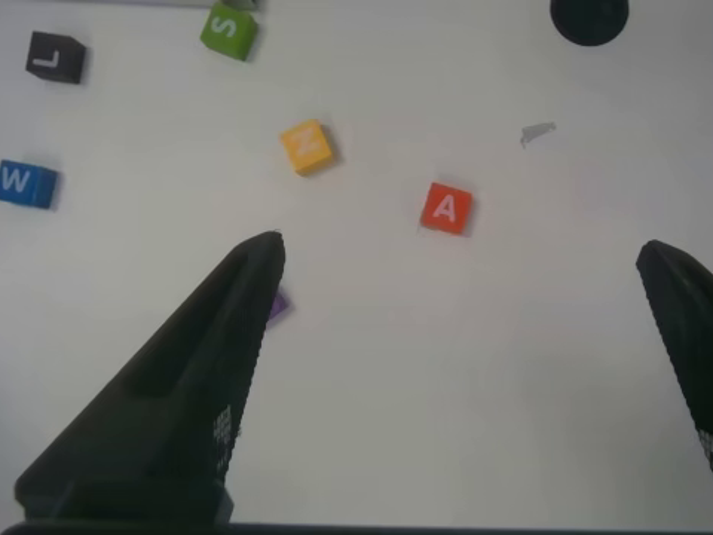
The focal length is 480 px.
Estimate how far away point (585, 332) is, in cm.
34.8
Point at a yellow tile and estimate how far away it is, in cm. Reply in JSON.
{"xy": [305, 143], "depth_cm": 33.8}
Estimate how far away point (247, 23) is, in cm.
34.1
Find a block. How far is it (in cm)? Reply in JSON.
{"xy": [58, 52], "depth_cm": 34.0}
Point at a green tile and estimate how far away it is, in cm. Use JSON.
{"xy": [229, 30], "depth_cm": 34.0}
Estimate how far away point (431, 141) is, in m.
0.354
